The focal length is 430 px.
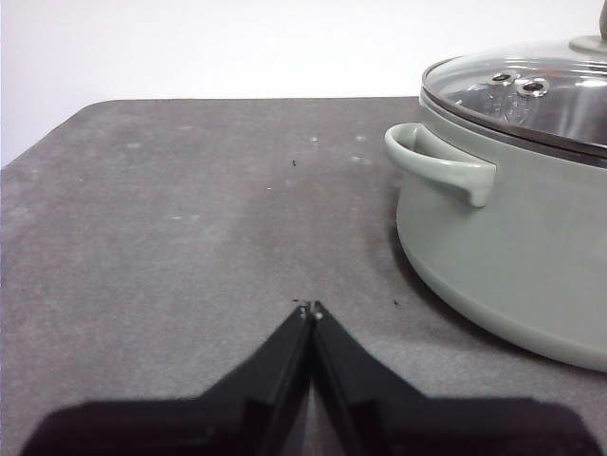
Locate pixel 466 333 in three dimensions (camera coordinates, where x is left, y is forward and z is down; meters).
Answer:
(-0.102, 0.284, 0.069)

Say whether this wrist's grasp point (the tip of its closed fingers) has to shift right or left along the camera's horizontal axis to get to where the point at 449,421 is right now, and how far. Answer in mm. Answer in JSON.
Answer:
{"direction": "right", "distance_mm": 17}

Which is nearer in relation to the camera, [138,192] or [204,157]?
[138,192]

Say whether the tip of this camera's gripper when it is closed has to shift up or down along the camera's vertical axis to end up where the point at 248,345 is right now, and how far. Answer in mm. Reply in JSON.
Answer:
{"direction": "down", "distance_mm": 48}

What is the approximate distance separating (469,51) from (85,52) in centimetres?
63.9

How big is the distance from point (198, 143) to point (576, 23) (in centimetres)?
64.8

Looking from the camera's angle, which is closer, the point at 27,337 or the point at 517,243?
the point at 517,243

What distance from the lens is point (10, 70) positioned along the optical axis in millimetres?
713

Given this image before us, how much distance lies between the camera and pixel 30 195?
455 mm

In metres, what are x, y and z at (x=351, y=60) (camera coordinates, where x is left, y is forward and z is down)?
(-0.070, 0.739, -0.288)

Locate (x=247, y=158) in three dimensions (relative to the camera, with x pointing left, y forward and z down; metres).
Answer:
(0.078, 0.531, -0.087)

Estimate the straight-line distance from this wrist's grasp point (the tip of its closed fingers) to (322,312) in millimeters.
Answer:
13

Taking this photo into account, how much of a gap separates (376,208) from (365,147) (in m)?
0.158

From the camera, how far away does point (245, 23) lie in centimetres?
69.8

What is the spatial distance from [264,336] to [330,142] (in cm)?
34.7

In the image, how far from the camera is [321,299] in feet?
1.028

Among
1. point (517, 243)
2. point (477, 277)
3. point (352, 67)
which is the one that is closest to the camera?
point (517, 243)

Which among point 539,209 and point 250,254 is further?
point 250,254

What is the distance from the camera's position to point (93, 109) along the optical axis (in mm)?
709

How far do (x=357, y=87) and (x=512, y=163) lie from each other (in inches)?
23.10

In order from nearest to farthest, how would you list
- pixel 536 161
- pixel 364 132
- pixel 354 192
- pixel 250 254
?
1. pixel 536 161
2. pixel 250 254
3. pixel 354 192
4. pixel 364 132

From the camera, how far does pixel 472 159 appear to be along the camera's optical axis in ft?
0.771

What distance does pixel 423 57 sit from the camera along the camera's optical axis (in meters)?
0.742

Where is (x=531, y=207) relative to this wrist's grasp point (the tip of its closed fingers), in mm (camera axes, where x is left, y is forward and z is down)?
(-114, 90, -38)

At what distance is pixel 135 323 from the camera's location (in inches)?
11.61

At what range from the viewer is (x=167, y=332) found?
0.288 m

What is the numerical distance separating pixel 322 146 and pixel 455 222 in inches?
12.75
